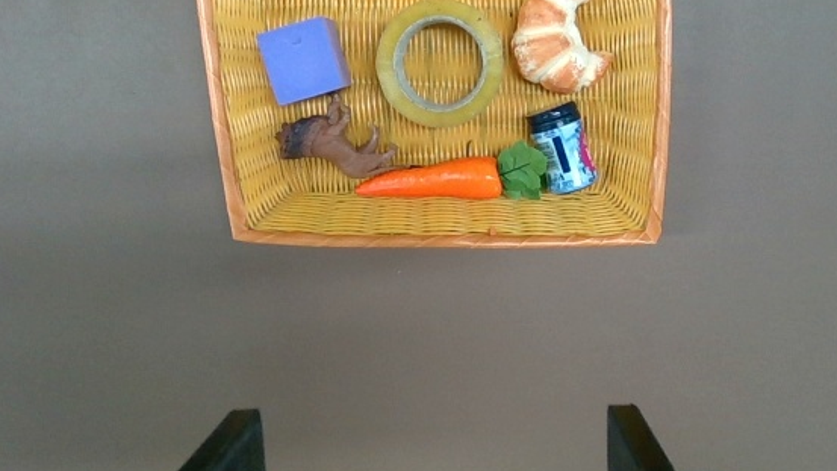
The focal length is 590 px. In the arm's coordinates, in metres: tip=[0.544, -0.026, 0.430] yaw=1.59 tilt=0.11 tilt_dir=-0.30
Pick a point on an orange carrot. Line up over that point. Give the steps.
Orange carrot: at (469, 177)
Where the gripper would land: (474, 175)
Gap right in the image: about -0.004 m
Gap up in the image: about -0.002 m
Image right, in the arm's axes = (cos(yaw), sin(yaw)) = (cos(1.59), sin(1.59)) = (-0.019, 1.000)
Image up, in the arm's axes = (-sin(yaw), cos(yaw)) = (-1.000, -0.019)
Move = gap right * image right + gap up * image up = -0.004 * (-0.019, 1.000) + (-0.002) * (-1.000, -0.019) = (0.002, -0.004) m
New position = tip + move = (0.544, -0.026) + (0.002, -0.004) = (0.546, -0.030) m
Distance to move = sqrt(0.002^2 + (-0.004)^2) = 0.004 m
Lined up before the move (within 0.02 m)? 0.004 < 0.02, so yes
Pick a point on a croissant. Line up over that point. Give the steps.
Croissant: at (554, 59)
Where the gripper would land: (474, 175)
Gap right in the image: about 0.072 m
Gap up in the image: about 0.104 m
Image right, in the arm's axes = (cos(yaw), sin(yaw)) = (cos(1.59), sin(1.59)) = (-0.019, 1.000)
Image up, in the arm's axes = (-sin(yaw), cos(yaw)) = (-1.000, -0.019)
Move = gap right * image right + gap up * image up = 0.072 * (-0.019, 1.000) + 0.104 * (-1.000, -0.019) = (-0.105, 0.070) m
New position = tip + move = (0.544, -0.026) + (-0.105, 0.070) = (0.439, 0.044) m
Distance to move = sqrt((-0.105)^2 + 0.070^2) = 0.126 m
Lined up before the move (within 0.02 m)? 0.126 >= 0.02, so no
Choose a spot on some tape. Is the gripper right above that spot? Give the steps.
Tape: at (433, 11)
Where the gripper would land: (474, 175)
Gap right in the image: about -0.034 m
Gap up in the image: about 0.147 m
Image right, in the arm's axes = (cos(yaw), sin(yaw)) = (cos(1.59), sin(1.59)) = (-0.019, 1.000)
Image up, in the arm's axes = (-sin(yaw), cos(yaw)) = (-1.000, -0.019)
Move = gap right * image right + gap up * image up = -0.034 * (-0.019, 1.000) + 0.147 * (-1.000, -0.019) = (-0.146, -0.037) m
New position = tip + move = (0.544, -0.026) + (-0.146, -0.037) = (0.398, -0.063) m
Distance to move = sqrt((-0.146)^2 + (-0.037)^2) = 0.151 m
Lined up (within 0.02 m)? 0.151 >= 0.02, so no
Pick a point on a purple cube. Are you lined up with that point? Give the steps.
Purple cube: at (306, 62)
Where the gripper would land: (474, 175)
Gap right in the image: about -0.138 m
Gap up in the image: about 0.104 m
Image right, in the arm's axes = (cos(yaw), sin(yaw)) = (cos(1.59), sin(1.59)) = (-0.019, 1.000)
Image up, in the arm's axes = (-sin(yaw), cos(yaw)) = (-1.000, -0.019)
Move = gap right * image right + gap up * image up = -0.138 * (-0.019, 1.000) + 0.104 * (-1.000, -0.019) = (-0.101, -0.140) m
New position = tip + move = (0.544, -0.026) + (-0.101, -0.140) = (0.443, -0.166) m
Distance to move = sqrt((-0.101)^2 + (-0.140)^2) = 0.173 m
Lined up (within 0.02 m)? 0.173 >= 0.02, so no
